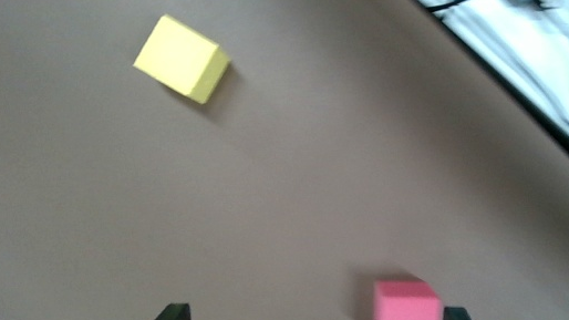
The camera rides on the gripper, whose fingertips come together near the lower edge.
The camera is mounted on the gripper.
In the tool frame, what is the left/right and up/down move toward the cube at (177, 55)?
1: right 16.1cm; down 13.3cm
2: left 16.1cm; up 13.3cm
3: left 16.1cm; down 13.3cm
4: right 16.1cm; up 13.3cm
2

Would a 10cm advance of the TCP along its approach vector fall short of the cube at (177, 55)?
1: Yes
2: No
1

